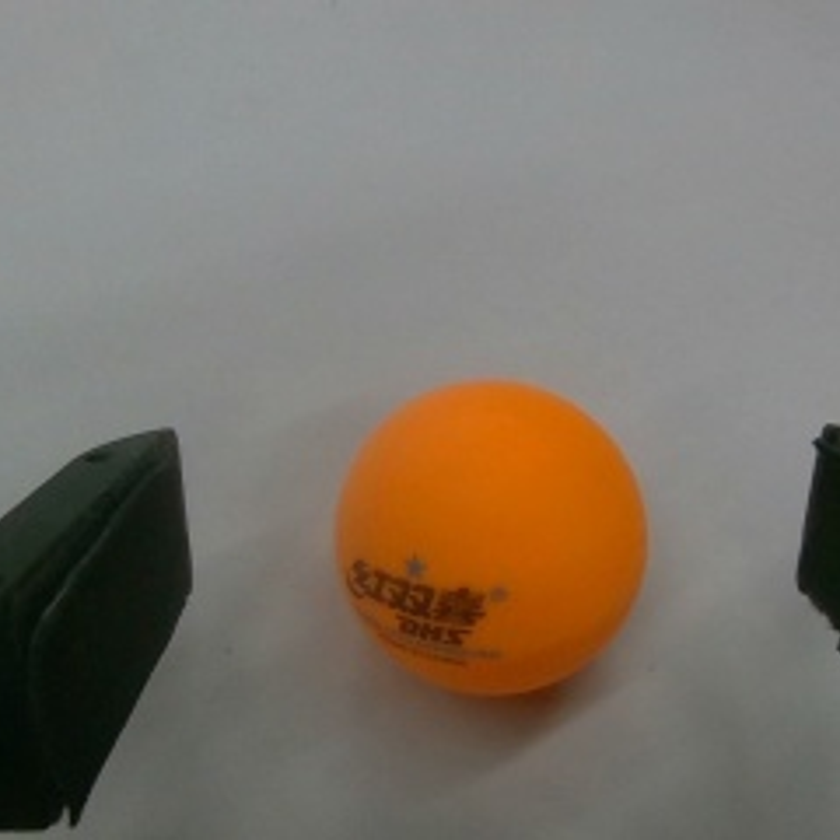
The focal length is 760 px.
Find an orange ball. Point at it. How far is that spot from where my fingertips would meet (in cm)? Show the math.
Where the fingertips would meet: pixel (485, 470), depth ≈ 11.4 cm
Orange ball: pixel (488, 537), depth ≈ 8.3 cm
Ahead = object depth - fingertip depth = 8.3 - 11.4 = -3.1 cm
Right of the fingertips ≈ -0.2 cm
Down from the fingertips ≈ 0.5 cm
Total distance = √(ahead² + right² + down²) = √((-3.1)² + (-0.2)² + 0.5²) = 3.1 cm
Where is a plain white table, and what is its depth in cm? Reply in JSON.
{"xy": [414, 194], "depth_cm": 16.4}
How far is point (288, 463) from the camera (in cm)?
12.5
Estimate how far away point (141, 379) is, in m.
0.131
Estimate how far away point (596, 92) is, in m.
0.192
